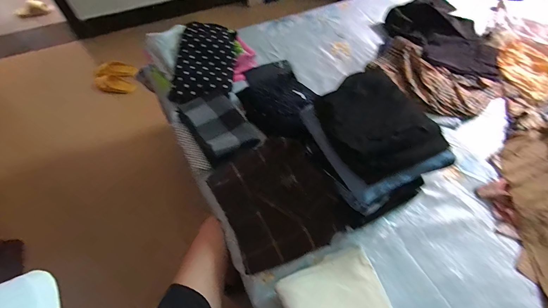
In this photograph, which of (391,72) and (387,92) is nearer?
(387,92)

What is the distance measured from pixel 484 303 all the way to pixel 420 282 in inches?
5.26

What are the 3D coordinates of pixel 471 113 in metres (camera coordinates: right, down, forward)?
(0.617, -0.128, 0.822)

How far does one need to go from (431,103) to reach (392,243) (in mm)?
475

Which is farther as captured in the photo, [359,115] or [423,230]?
[423,230]

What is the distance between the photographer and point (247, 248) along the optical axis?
60.6cm

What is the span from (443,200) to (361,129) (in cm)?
33.6

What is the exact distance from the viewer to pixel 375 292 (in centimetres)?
55.1

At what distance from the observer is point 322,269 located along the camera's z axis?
0.566 metres

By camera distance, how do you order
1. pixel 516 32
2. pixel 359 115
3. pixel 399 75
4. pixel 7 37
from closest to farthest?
pixel 359 115 < pixel 399 75 < pixel 516 32 < pixel 7 37

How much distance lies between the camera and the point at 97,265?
1059 mm

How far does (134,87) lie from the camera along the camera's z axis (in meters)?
1.548

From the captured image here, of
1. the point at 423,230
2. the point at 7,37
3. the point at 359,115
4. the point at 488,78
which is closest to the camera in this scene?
the point at 359,115

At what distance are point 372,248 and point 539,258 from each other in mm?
407

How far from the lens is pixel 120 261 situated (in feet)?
3.578

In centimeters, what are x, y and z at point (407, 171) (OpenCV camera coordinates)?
(27.6, 3.5, 54.4)

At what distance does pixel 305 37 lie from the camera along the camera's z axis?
39.61 inches

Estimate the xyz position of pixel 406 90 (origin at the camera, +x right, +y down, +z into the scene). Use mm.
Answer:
(419, -201, 833)

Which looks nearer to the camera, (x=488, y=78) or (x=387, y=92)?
(x=387, y=92)

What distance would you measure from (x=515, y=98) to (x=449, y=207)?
506mm

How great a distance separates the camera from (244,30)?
1.040 meters

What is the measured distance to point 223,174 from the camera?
0.679 metres

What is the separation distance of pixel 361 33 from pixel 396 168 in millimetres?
714
